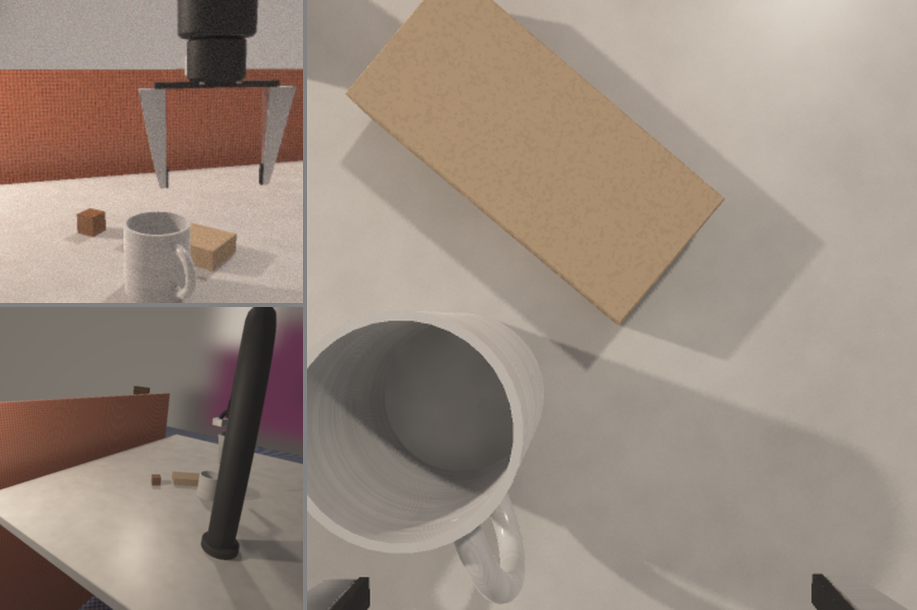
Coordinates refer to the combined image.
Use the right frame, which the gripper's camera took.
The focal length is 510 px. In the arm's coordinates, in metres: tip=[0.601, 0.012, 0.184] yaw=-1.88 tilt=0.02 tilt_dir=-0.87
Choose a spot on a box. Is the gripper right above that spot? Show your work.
Box: at (536, 150)
Going straight down, the gripper lands at: (588, 444)
Error right in the image ≈ -0.020 m
Error up in the image ≈ 0.125 m
Image right, in the arm's axes = (cos(yaw), sin(yaw)) = (cos(-1.88), sin(-1.88)) = (-0.304, -0.953)
Image up, in the arm's axes = (-sin(yaw), cos(yaw)) = (0.953, -0.304)
Move = error right × image right + error up × image up = -0.020 × (-0.304, -0.953) + 0.125 × (0.953, -0.304) = (0.125, -0.019) m
Target = tip + move = (0.601, 0.012) + (0.125, -0.019) = (0.726, -0.007) m
Length of the move = √(0.125² + (-0.019)²) = 0.126 m
Lined up (within 0.02 m)? 0.126 ≥ 0.02, so no
